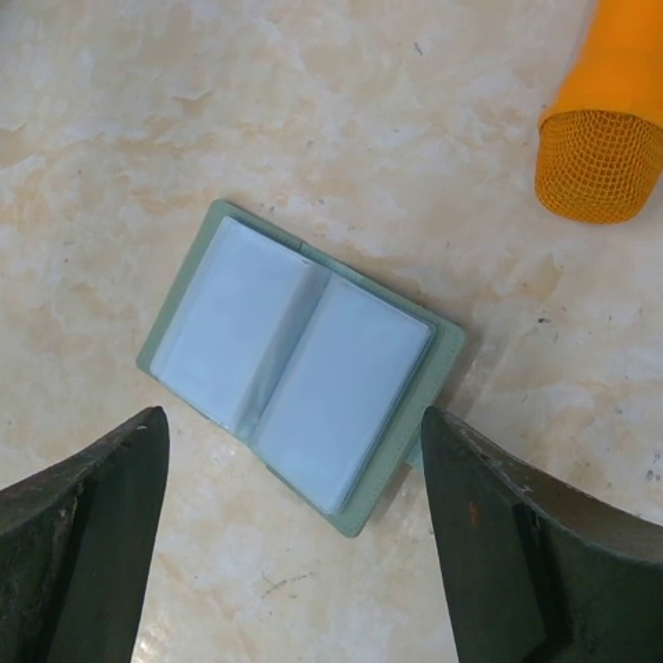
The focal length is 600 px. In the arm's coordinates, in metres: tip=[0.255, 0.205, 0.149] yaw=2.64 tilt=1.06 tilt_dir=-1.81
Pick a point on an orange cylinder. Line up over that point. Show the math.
Orange cylinder: at (609, 125)
Spot straight below the gripper: (426, 418)
Offset right in the picture ≈ 0.080 m
Offset up in the picture ≈ 0.102 m
Picture right, in the arm's axes = (cos(yaw), sin(yaw)) = (cos(2.64), sin(2.64)) = (-0.877, 0.481)
Picture up, in the arm's axes = (-sin(yaw), cos(yaw)) = (-0.481, -0.877)
Move = offset right * picture right + offset up * picture up = 0.080 * (-0.877, 0.481) + 0.102 * (-0.481, -0.877) = (-0.119, -0.051) m
Goal = tip + move = (0.255, 0.205) + (-0.119, -0.051) = (0.136, 0.154) m
Length of the move = sqrt((-0.119)^2 + (-0.051)^2) = 0.129 m
Lined up already (within 0.02 m)? 0.129 >= 0.02, so no
